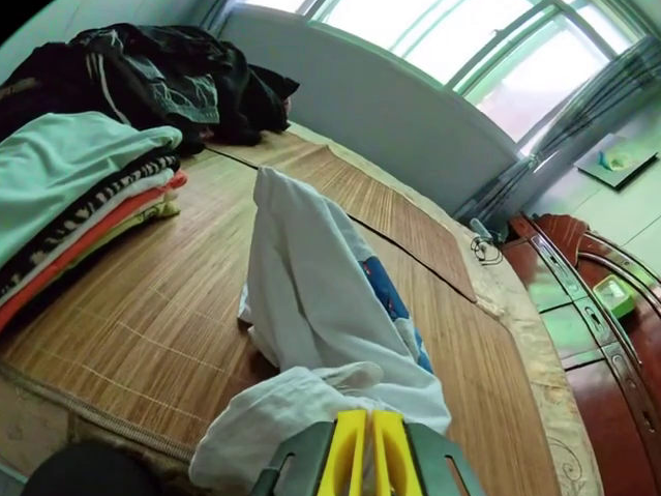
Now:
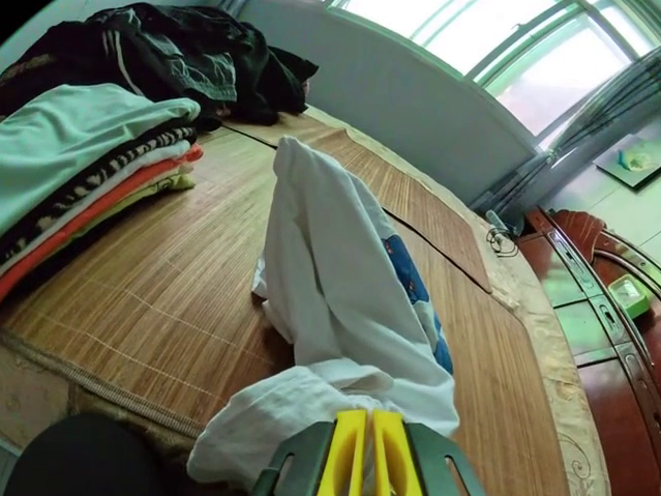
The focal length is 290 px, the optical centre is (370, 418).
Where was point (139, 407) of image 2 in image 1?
[135, 434]
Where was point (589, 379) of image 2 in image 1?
[577, 381]
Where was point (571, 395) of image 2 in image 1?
[559, 398]
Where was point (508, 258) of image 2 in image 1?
[493, 265]
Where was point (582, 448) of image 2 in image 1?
[573, 451]
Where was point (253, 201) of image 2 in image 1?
[237, 226]
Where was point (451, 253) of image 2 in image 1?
[435, 265]
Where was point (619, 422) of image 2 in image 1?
[609, 423]
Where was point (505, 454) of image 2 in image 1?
[492, 461]
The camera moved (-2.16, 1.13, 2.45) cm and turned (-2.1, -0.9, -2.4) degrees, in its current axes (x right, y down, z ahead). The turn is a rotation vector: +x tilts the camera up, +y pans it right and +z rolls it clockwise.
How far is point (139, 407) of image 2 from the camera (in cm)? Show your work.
Same point in image 1: (135, 434)
Lens distortion: too large to triangulate
Depth by eye ~ 34.0 cm
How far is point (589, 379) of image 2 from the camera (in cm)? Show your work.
Same point in image 1: (577, 381)
Lens distortion: too large to triangulate
Depth by eye ~ 140.3 cm
